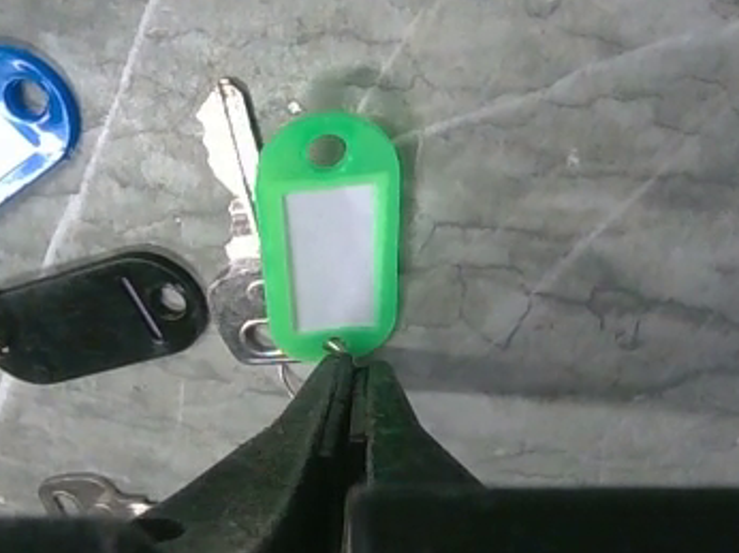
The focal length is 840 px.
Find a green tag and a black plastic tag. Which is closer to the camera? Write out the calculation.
Green tag: at (327, 184), depth ≈ 12.8 cm
Black plastic tag: at (120, 310), depth ≈ 15.4 cm
Depths: 12.8 < 15.4
Closer: green tag
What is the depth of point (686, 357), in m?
0.14
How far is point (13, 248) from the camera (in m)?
0.15
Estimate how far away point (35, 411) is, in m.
0.18
